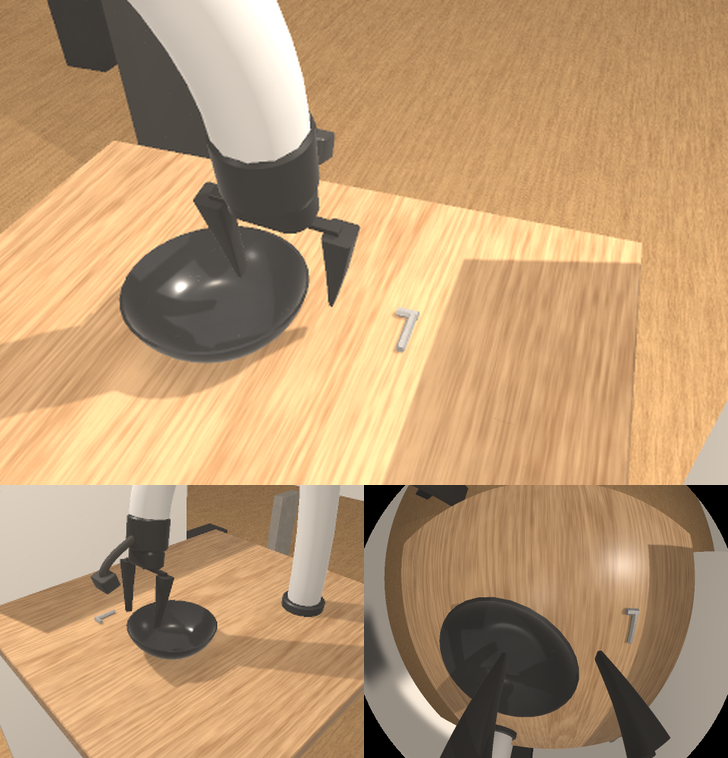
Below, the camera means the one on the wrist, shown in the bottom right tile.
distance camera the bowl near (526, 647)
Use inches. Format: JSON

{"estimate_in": 5.8}

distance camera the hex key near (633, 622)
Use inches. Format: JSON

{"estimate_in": 5.1}

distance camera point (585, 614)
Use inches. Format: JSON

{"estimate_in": 5.4}

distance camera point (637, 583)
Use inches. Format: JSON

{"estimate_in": 4.7}

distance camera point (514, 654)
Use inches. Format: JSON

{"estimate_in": 6.0}

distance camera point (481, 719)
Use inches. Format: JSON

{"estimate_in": 1.8}

